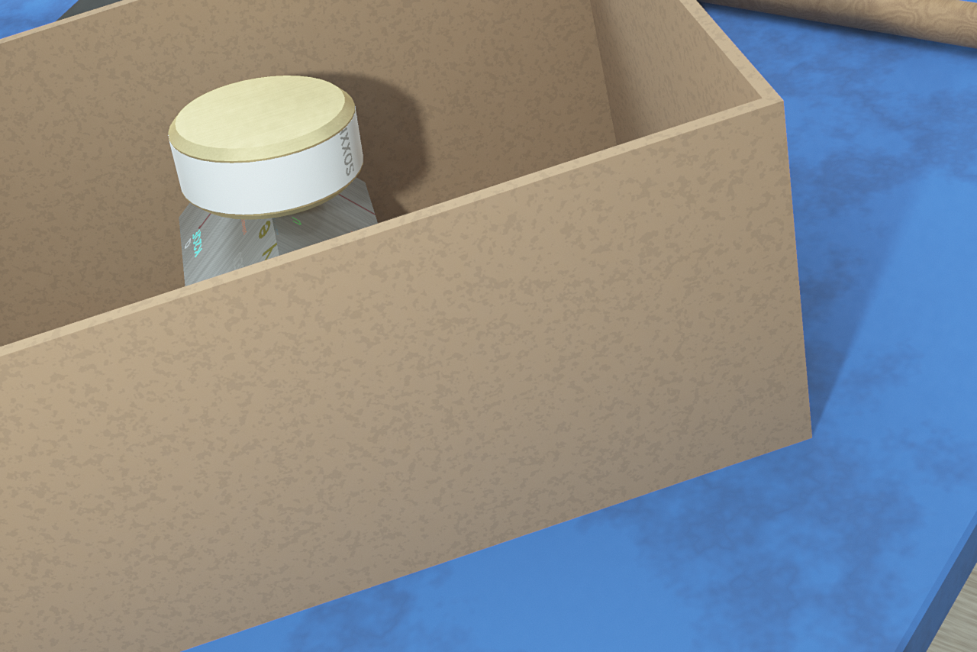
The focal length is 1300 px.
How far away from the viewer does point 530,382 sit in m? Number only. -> 0.501
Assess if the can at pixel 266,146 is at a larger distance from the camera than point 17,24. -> no
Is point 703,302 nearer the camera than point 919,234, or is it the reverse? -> point 703,302
